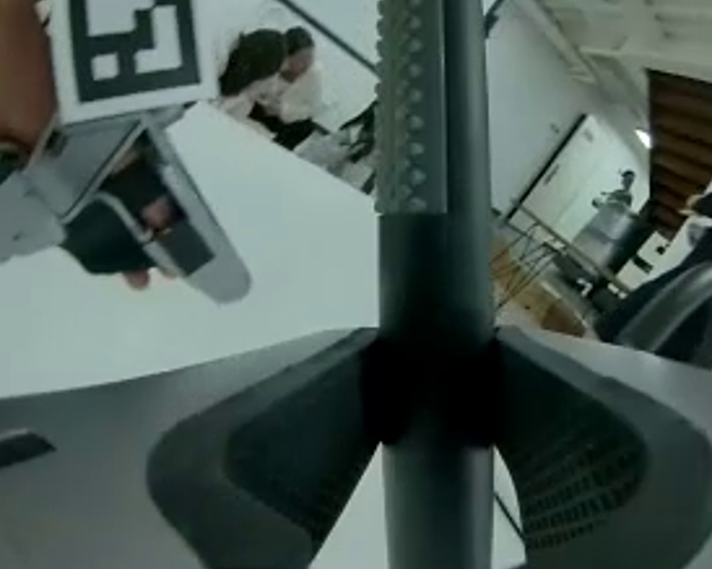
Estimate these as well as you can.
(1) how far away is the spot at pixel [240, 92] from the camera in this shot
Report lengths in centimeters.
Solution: 155.3
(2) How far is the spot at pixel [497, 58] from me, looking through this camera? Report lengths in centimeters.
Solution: 372.2
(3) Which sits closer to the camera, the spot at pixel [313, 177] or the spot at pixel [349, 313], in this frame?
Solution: spot at pixel [349, 313]
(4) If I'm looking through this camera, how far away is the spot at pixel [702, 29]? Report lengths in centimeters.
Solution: 201.2
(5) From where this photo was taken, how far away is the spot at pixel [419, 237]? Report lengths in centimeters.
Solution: 9.3
